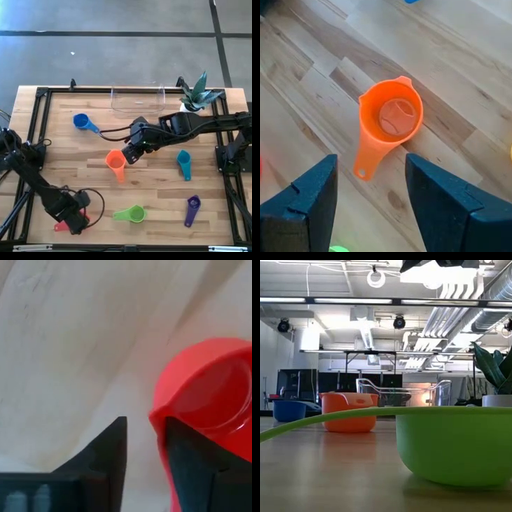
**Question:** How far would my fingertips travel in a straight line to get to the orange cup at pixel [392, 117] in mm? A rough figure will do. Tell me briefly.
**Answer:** Close to 263 millimeters.

